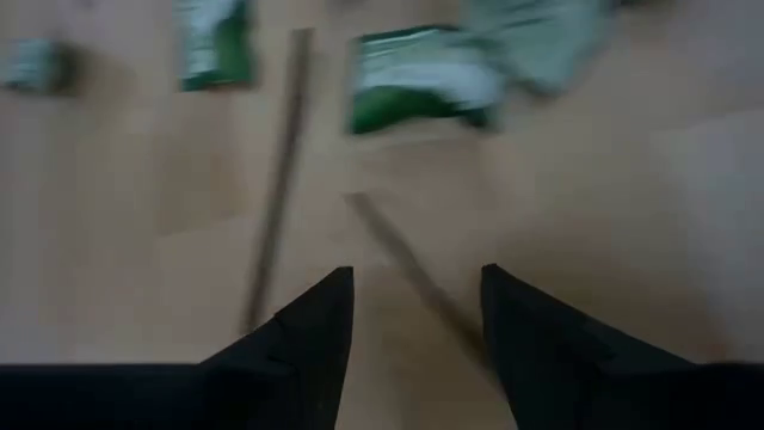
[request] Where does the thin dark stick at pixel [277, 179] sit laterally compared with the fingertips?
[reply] About 4.7 cm left, I think.
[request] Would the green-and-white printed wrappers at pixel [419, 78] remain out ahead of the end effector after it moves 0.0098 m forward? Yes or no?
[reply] Yes
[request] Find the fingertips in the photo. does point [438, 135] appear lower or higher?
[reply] In the photo, point [438, 135] appears higher than the fingertips.
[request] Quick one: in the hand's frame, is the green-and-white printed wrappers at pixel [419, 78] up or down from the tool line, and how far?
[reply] You'd move 5.5 cm up.
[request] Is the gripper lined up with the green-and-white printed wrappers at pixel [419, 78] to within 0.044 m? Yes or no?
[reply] No
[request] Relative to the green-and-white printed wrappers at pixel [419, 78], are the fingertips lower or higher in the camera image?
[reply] In the camera image, the fingertips appear lower than the green-and-white printed wrappers at pixel [419, 78].
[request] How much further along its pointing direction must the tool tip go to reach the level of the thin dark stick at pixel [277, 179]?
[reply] Still 3.1 cm.
